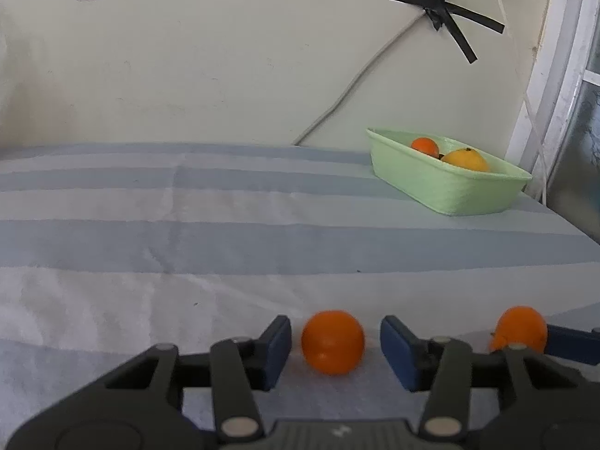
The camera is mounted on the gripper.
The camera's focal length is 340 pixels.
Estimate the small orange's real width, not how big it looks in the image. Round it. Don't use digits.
Three centimetres.
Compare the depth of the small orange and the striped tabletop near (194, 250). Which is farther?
The striped tabletop.
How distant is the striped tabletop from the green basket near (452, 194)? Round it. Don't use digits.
Twenty-four centimetres.
